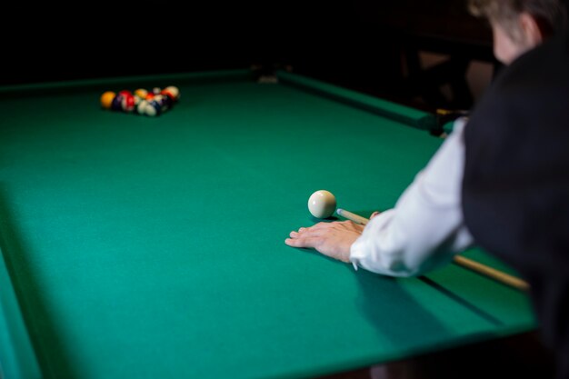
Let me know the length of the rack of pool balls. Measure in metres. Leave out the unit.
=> 0.28
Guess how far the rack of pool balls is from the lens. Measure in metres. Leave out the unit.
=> 3.73
